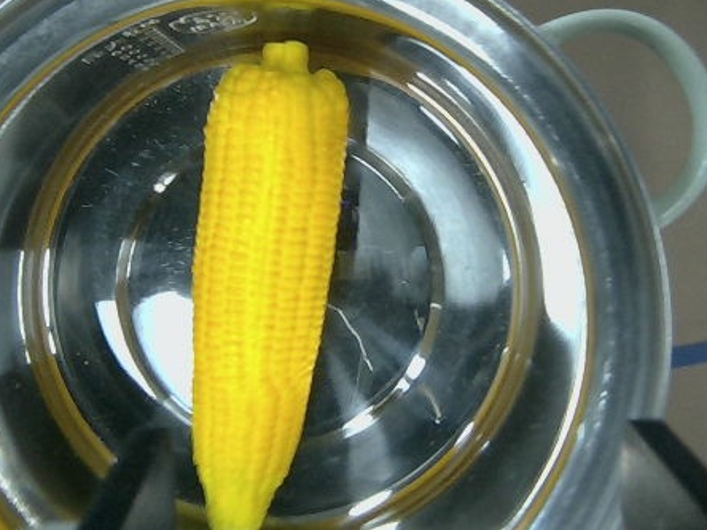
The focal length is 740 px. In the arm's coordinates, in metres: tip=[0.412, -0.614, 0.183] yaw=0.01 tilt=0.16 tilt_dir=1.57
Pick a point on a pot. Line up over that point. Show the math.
Pot: at (18, 309)
Going straight down, the gripper lands at: (370, 334)
Offset right in the image ~ -0.129 m
Offset up in the image ~ 0.017 m
Image right, in the arm's axes = (cos(yaw), sin(yaw)) = (cos(0.01), sin(0.01)) = (1.000, 0.010)
Image up, in the arm's axes = (-sin(yaw), cos(yaw)) = (-0.010, 1.000)
Move = offset right * image right + offset up * image up = -0.129 * (1.000, 0.010) + 0.017 * (-0.010, 1.000) = (-0.129, 0.016) m
Target = tip + move = (0.412, -0.614) + (-0.129, 0.016) = (0.283, -0.598) m
Length of the move = sqrt((-0.129)**2 + 0.016**2) = 0.130 m
Lined up already (within 0.02 m)? 0.130 >= 0.02, so no
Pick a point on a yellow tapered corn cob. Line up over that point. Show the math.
Yellow tapered corn cob: at (276, 132)
Going straight down, the gripper lands at: (370, 334)
Offset right in the image ~ -0.031 m
Offset up in the image ~ 0.076 m
Image right, in the arm's axes = (cos(yaw), sin(yaw)) = (cos(0.01), sin(0.01)) = (1.000, 0.010)
Image up, in the arm's axes = (-sin(yaw), cos(yaw)) = (-0.010, 1.000)
Move = offset right * image right + offset up * image up = -0.031 * (1.000, 0.010) + 0.076 * (-0.010, 1.000) = (-0.032, 0.076) m
Target = tip + move = (0.412, -0.614) + (-0.032, 0.076) = (0.380, -0.538) m
Length of the move = sqrt((-0.032)**2 + 0.076**2) = 0.082 m
Lined up already (within 0.02 m)? 0.082 >= 0.02, so no
